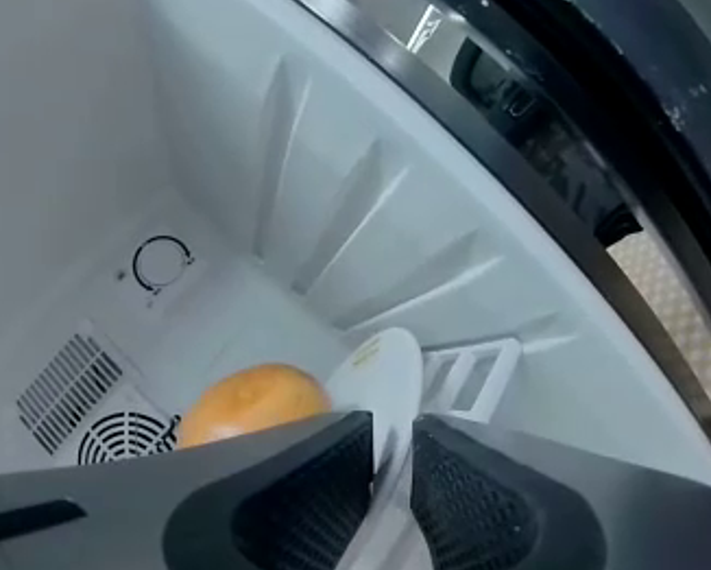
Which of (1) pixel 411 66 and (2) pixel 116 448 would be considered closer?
(1) pixel 411 66

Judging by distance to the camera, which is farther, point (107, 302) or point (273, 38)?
point (107, 302)

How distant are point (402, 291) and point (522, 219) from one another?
0.07 meters

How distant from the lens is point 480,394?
116 mm

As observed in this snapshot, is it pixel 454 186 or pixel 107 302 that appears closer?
pixel 454 186

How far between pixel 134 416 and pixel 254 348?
102 millimetres

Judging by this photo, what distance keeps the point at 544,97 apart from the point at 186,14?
129 millimetres

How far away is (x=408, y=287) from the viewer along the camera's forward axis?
0.14 metres

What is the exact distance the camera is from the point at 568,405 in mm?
132

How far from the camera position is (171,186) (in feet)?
0.80

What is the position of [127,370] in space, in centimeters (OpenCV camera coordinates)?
(-16.8, 6.4, 21.9)

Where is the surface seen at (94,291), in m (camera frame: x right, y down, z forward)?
(-0.202, 0.008, 0.224)

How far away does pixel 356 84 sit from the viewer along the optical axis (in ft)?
0.27

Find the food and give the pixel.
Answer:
(247, 400)

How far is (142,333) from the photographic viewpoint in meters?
0.23

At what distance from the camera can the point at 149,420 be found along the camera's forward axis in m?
0.21

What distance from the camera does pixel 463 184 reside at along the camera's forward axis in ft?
0.29

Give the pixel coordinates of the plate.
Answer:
[378,400]

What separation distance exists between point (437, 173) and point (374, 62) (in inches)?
1.51
